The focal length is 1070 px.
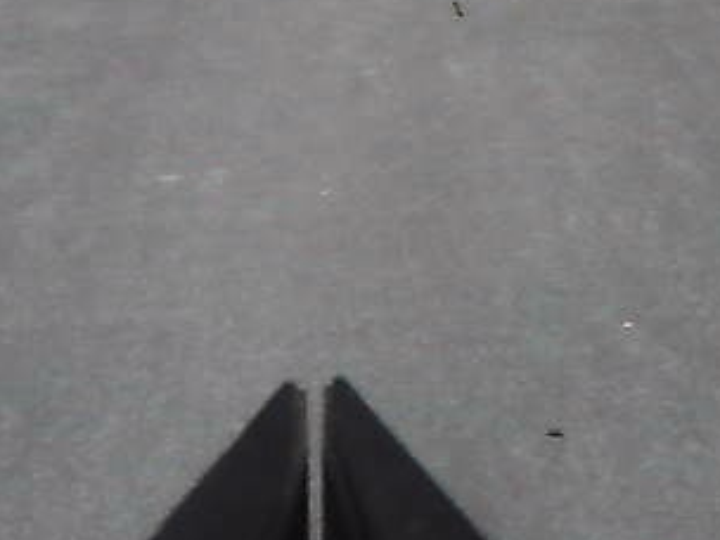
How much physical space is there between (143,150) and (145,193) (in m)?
0.026

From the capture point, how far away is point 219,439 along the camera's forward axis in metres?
0.277

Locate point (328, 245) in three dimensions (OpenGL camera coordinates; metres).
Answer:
(-0.010, 0.008, -0.337)

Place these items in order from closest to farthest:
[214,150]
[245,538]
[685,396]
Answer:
1. [245,538]
2. [685,396]
3. [214,150]

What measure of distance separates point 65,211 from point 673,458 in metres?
0.203

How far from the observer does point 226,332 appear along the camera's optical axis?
30.7 centimetres

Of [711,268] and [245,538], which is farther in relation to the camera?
[711,268]

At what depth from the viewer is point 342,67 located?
423mm

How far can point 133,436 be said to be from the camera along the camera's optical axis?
0.279 metres

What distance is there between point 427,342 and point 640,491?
6.9cm

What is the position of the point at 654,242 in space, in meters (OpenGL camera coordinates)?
(0.090, 0.009, -0.334)

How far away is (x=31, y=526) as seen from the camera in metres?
0.259

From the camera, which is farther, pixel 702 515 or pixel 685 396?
pixel 685 396

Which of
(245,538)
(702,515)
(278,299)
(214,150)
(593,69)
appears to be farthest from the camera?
(593,69)

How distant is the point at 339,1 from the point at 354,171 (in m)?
0.135

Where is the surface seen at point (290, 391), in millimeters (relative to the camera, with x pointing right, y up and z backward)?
(-8, -14, -123)

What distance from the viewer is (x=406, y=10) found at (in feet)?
1.514

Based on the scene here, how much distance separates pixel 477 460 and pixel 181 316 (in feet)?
0.317

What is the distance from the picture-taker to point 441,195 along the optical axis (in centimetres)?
35.6

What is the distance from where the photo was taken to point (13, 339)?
12.11 inches

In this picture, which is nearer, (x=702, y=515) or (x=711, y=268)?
(x=702, y=515)

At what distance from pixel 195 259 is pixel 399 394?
0.084 metres

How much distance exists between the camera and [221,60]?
1.416ft
